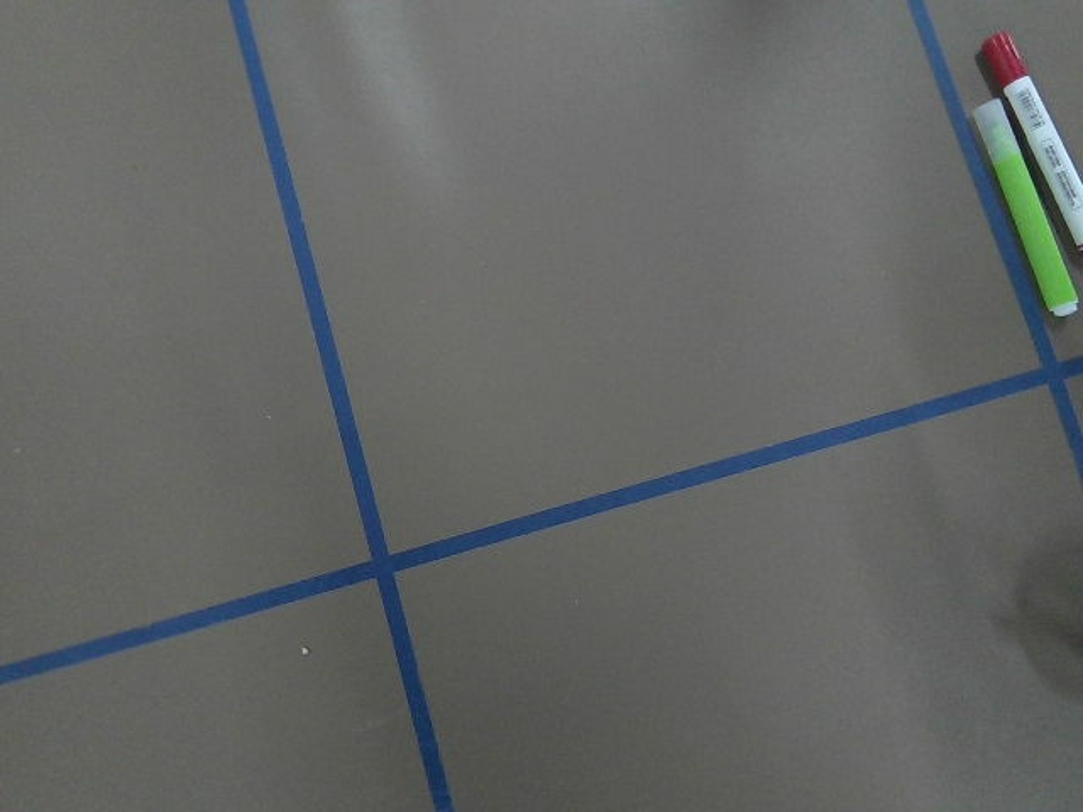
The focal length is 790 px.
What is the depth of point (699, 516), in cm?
44.7
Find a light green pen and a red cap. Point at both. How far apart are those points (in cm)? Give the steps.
Light green pen: pixel (1039, 244), depth ~ 45.3 cm
Red cap: pixel (999, 49), depth ~ 46.7 cm
Difference across the image ~ 12.0 cm
Depth difference = 46.7 - 45.3 = 1.4 cm
Total distance = sqrt(difference across the image**2 + depth difference**2) = sqrt(12.0**2 + 1.4**2) = 12.1 cm
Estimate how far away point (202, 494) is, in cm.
44.5
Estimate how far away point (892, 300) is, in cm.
46.1
